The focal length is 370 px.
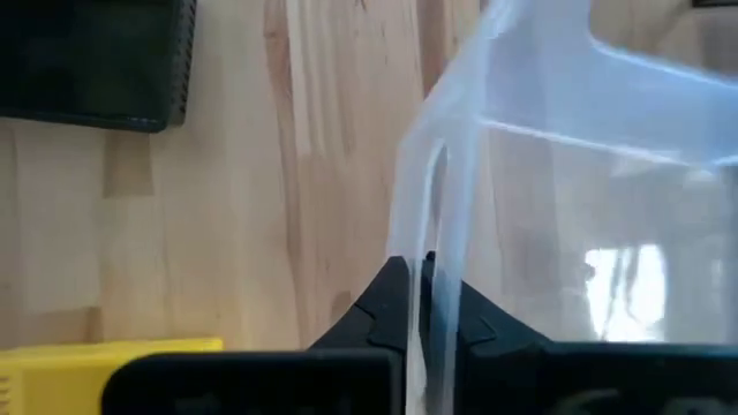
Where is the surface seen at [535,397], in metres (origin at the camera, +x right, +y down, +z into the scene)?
(0.018, 0.021, 0.042)

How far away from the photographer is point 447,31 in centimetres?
26.1

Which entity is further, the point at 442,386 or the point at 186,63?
the point at 186,63

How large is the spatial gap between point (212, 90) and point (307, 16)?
81 mm

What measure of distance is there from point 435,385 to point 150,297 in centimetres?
22.7

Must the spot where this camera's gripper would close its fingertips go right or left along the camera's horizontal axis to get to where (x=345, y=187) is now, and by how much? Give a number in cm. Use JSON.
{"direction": "left", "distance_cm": 3.1}

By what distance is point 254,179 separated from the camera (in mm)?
248

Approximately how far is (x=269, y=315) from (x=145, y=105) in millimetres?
158

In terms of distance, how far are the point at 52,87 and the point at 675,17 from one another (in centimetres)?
43.5

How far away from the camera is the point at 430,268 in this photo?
92mm

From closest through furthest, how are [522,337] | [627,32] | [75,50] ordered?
[522,337] → [75,50] → [627,32]

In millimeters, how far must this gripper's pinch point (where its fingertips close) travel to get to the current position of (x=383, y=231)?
147

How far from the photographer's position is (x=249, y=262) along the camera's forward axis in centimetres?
24.7

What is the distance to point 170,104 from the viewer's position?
23.6cm

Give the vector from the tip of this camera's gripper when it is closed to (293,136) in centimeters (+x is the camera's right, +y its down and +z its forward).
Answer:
(-6.6, -6.7, 14.2)

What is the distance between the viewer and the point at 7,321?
233mm

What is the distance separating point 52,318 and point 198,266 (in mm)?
96

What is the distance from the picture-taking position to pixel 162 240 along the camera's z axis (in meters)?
0.243

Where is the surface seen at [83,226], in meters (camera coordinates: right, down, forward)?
(-0.188, 0.011, 0.238)

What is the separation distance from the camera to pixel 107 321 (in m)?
0.239

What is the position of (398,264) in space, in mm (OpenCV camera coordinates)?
(6, 15, 98)

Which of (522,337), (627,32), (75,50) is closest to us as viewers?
(522,337)

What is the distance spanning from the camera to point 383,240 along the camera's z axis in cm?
25.6

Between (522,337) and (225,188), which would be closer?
(522,337)

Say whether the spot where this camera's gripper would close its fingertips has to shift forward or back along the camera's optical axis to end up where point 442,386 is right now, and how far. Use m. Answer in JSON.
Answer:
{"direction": "back", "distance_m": 0.033}
